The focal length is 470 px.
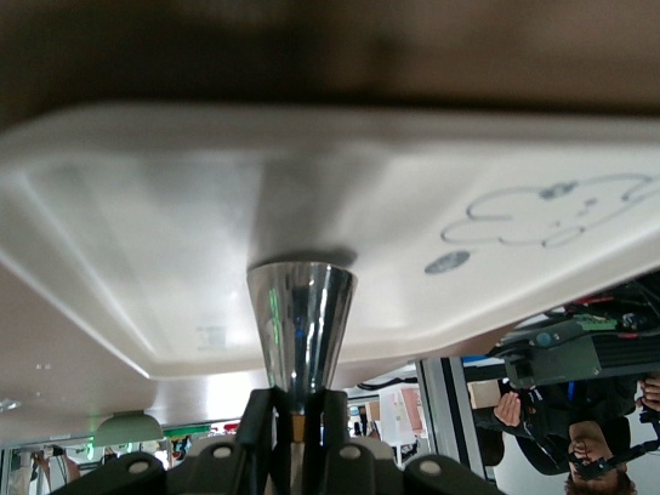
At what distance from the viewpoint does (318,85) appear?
0.087m

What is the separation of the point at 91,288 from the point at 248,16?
121mm

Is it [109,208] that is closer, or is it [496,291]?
[109,208]

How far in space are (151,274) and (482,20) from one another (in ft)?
0.413

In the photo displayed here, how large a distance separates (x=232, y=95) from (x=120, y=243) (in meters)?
0.063

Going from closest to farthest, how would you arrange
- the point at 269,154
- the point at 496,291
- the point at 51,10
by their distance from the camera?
the point at 51,10
the point at 269,154
the point at 496,291

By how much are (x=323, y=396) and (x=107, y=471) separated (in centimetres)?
6.5

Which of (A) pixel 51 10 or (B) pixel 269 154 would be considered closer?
(A) pixel 51 10

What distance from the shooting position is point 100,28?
0.230 ft

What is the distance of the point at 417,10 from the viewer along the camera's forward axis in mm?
74

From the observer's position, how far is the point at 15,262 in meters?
0.113

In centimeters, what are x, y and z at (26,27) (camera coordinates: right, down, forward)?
(-4.4, -3.2, 6.8)

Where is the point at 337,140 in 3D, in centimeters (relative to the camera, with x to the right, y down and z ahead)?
(0.2, -2.1, 9.4)

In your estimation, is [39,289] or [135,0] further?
[39,289]

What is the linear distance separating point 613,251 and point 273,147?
17.0cm

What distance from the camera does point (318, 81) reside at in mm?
87

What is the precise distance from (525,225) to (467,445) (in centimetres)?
47.3

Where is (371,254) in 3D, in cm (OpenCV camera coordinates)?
(1.4, 0.2, 16.1)

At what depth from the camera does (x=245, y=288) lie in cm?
18.3

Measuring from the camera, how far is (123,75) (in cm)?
7.9

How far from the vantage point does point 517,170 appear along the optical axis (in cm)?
11.7

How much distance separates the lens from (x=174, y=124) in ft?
0.279

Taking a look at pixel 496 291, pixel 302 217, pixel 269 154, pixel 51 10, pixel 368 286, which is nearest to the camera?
pixel 51 10
